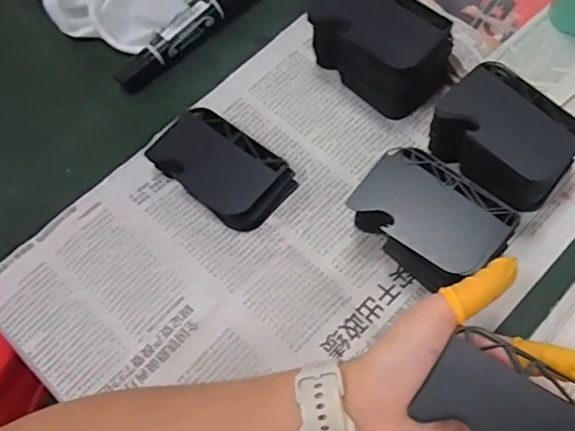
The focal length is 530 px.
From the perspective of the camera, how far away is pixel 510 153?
30.6 cm

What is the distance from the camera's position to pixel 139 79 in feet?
1.395

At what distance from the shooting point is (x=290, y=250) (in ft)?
1.172

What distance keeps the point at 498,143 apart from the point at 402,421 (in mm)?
173

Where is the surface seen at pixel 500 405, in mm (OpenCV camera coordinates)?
(102, 91, 235)

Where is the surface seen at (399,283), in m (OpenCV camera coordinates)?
(0.073, 0.044, 0.336)

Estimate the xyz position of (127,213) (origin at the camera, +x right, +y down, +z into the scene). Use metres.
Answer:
(-0.105, 0.001, 0.384)

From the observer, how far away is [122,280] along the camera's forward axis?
0.364m

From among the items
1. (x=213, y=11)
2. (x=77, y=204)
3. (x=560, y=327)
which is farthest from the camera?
(x=213, y=11)

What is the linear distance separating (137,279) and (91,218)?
57 mm

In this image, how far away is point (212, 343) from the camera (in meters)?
0.336

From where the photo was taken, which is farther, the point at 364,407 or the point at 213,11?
the point at 213,11

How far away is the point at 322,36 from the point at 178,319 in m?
0.216

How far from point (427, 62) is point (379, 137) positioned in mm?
59

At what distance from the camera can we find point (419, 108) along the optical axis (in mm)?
384

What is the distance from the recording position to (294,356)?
322mm

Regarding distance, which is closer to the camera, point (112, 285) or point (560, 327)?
point (560, 327)

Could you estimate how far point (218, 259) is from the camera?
1.185ft

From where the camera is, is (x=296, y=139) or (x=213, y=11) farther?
(x=213, y=11)

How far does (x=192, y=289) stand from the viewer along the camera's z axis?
1.158ft

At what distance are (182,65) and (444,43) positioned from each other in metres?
0.196

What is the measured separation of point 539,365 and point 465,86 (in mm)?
182

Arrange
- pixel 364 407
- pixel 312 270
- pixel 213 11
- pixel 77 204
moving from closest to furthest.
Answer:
pixel 364 407
pixel 312 270
pixel 77 204
pixel 213 11
